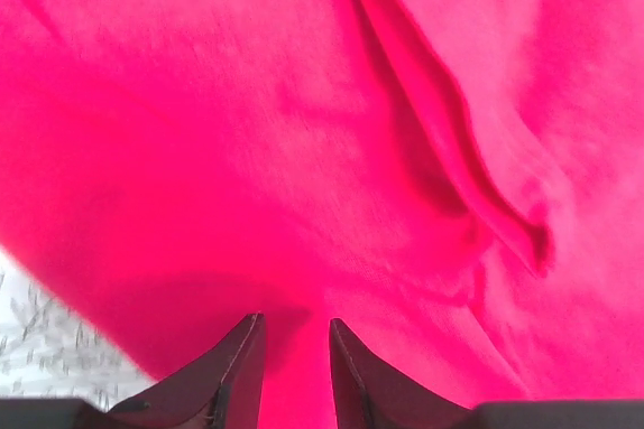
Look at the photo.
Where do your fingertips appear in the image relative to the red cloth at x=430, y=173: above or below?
below

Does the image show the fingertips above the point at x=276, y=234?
no

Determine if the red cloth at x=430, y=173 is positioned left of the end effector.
no

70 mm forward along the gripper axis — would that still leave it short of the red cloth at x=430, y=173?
no

